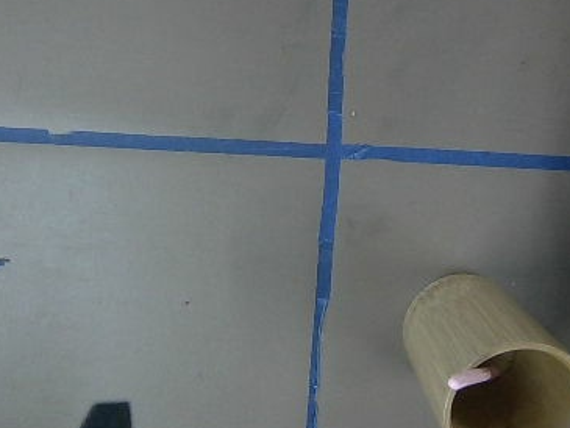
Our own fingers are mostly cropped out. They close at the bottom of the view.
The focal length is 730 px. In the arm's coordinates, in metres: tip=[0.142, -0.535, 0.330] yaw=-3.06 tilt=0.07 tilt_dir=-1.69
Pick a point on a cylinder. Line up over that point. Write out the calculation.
Cylinder: at (508, 424)
Going straight down, the gripper lands at: (308, 216)
Error right in the image ≈ 0.117 m
Error up in the image ≈ -0.123 m
Image right, in the arm's axes = (cos(yaw), sin(yaw)) = (cos(-3.06), sin(-3.06)) = (-0.997, -0.082)
Image up, in the arm's axes = (-sin(yaw), cos(yaw)) = (0.082, -0.997)
Move = error right × image right + error up × image up = 0.117 × (-0.997, -0.082) + (-0.123) × (0.082, -0.997) = (-0.127, 0.113) m
New position = tip + move = (0.142, -0.535) + (-0.127, 0.113) = (0.015, -0.422) m
Distance to move = √((-0.127)² + 0.113²) = 0.170 m
Lined up before moving (within 0.02 m)? 0.170 ≥ 0.02, so no
